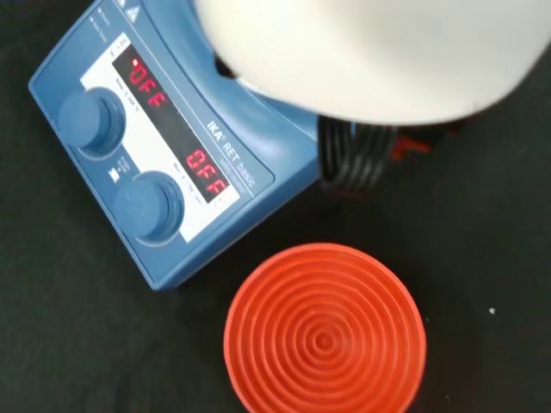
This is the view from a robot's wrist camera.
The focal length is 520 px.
Question: Find which of the point at column 48, row 190 and the point at column 482, row 354 lies farther from the camera.
(a) the point at column 482, row 354
(b) the point at column 48, row 190
Answer: b

Question: does the point at column 61, row 289 sit further than 20 cm away from the lens
(a) No
(b) Yes
Answer: b

Question: Say which is nearer to the lens: the point at column 14, row 109 or the point at column 139, row 170.
(a) the point at column 14, row 109
(b) the point at column 139, row 170
Answer: b

Question: Give me the depth of the point at column 13, row 78.
(a) 76.5 cm
(b) 35.6 cm
Answer: b

